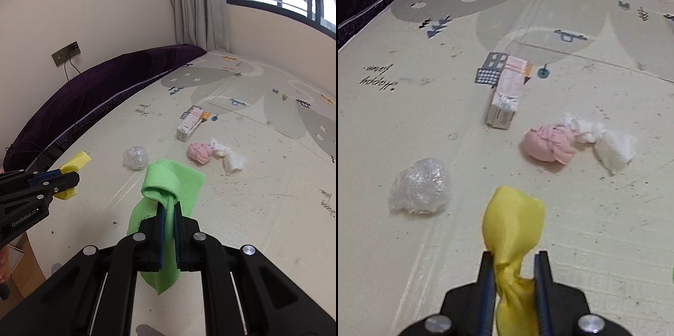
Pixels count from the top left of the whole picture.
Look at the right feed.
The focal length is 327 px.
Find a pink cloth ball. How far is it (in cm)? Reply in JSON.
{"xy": [548, 146], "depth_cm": 44.3}
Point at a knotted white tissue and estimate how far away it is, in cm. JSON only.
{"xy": [607, 139], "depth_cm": 47.2}
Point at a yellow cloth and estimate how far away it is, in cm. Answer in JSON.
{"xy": [513, 230], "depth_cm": 11.7}
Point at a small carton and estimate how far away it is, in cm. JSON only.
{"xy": [506, 100], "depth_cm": 47.0}
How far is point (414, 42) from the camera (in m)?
0.618
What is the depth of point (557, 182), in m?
0.464
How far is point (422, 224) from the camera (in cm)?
40.5
